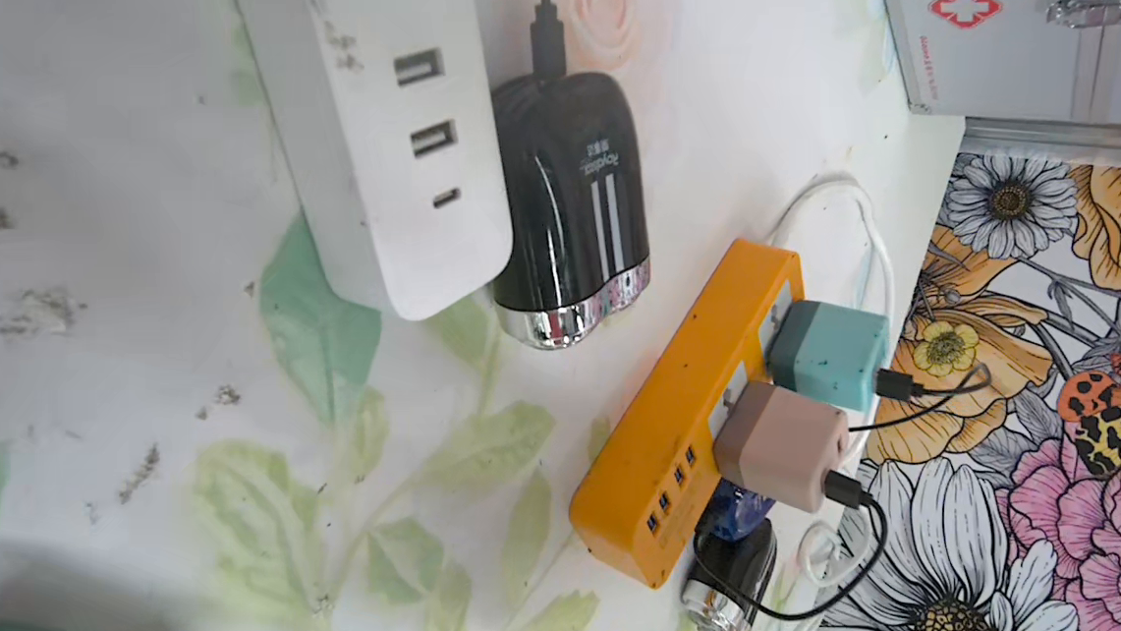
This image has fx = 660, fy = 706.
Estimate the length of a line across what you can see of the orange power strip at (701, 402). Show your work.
Real span: about 16.0 cm
Opposite edges: (606, 561), (791, 253)
Span in pixels = sqrt((791 - 606)^2 + (561 - 253)^2) = 359 px
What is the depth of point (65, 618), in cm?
13.2
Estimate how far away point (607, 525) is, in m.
0.261
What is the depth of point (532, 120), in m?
0.173
